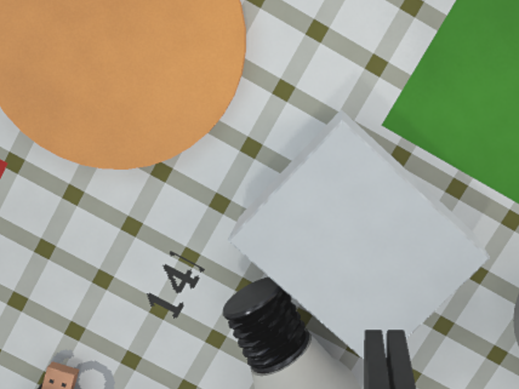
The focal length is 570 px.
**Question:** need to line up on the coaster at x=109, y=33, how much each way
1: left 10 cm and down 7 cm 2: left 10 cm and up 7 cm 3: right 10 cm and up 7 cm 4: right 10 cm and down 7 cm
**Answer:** 2

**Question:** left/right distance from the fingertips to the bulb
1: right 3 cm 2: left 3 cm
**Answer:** 2

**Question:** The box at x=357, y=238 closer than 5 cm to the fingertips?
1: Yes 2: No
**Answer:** 2

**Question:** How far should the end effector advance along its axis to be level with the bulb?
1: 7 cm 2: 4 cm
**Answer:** 1

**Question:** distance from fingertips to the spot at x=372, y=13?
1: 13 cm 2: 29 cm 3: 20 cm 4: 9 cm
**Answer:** 1

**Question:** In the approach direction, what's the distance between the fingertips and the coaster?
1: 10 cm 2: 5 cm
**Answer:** 1

